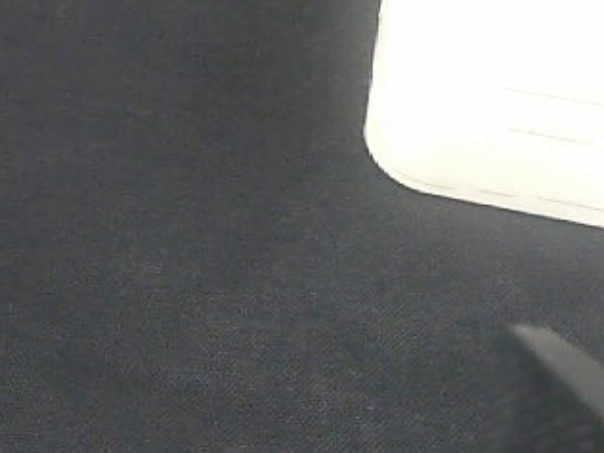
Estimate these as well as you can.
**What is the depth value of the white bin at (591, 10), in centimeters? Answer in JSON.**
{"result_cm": 34.2}

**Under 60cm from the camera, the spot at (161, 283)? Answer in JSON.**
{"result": true}

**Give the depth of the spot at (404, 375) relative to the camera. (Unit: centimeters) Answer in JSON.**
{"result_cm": 40.6}

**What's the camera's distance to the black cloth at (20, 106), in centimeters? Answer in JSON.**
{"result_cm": 45.4}

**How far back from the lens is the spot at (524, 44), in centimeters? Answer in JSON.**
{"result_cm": 36.2}

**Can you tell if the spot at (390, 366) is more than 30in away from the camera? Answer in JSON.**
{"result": false}

